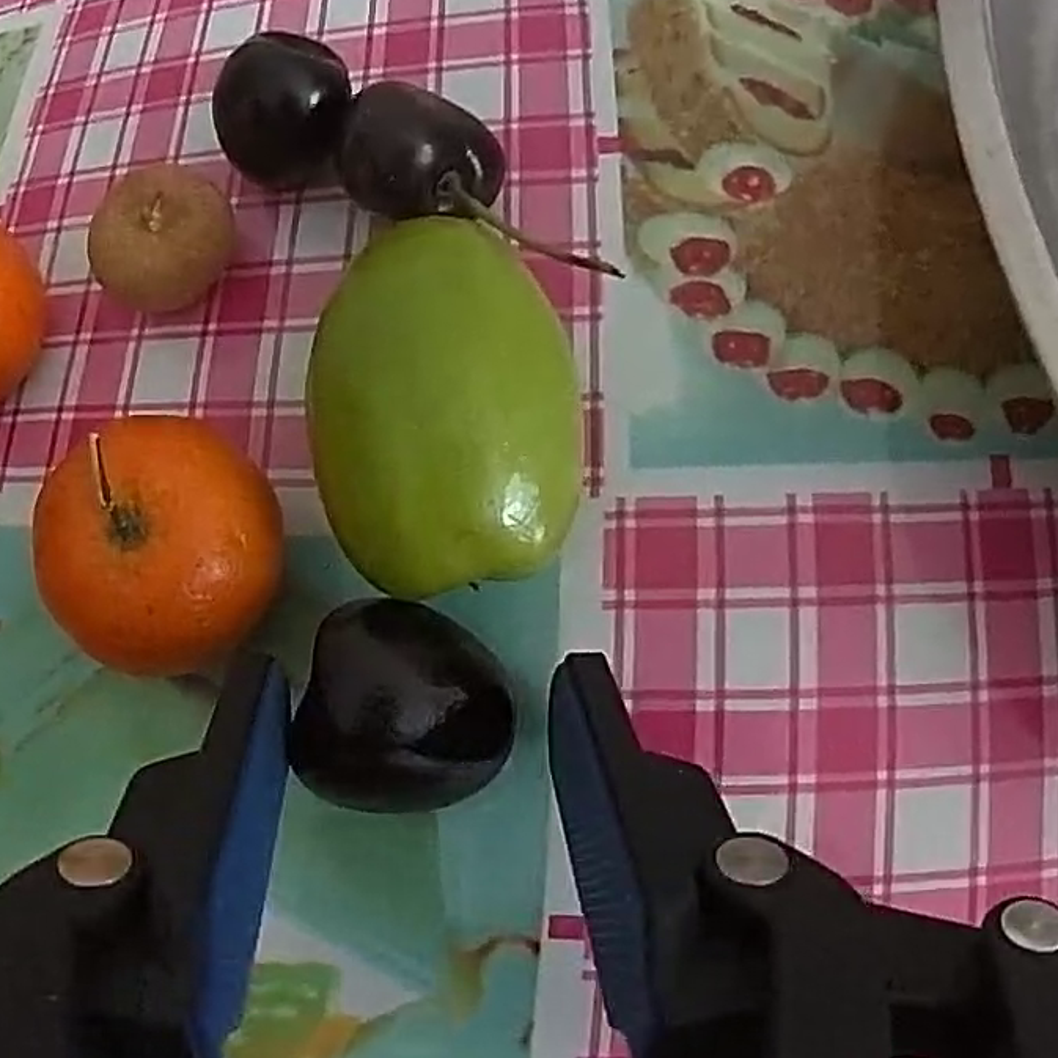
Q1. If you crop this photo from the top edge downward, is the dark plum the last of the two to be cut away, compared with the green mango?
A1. Yes

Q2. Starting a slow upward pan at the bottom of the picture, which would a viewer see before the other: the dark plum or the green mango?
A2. The dark plum

